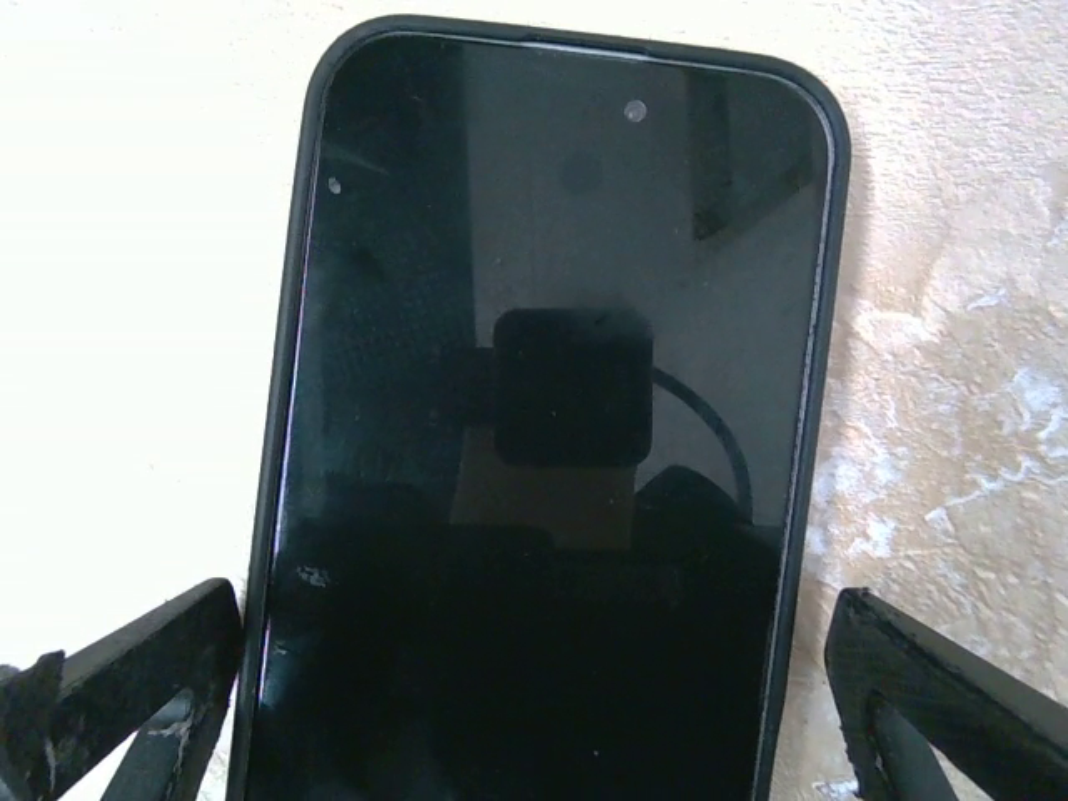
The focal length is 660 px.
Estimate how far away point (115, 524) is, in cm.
9.8
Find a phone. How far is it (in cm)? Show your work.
Location: (561, 257)
Edge pixels: (271, 400), (811, 463)
Span in pixels = sqrt((811 - 271)^2 + (463 - 400)^2) = 544 px
Physical span: about 7.7 cm
Depth = focal length * physical span / span in pixels = 660 * 7.7 / 544 = 9.3 cm
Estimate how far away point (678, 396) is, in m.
0.094
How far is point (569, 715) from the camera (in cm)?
9.2
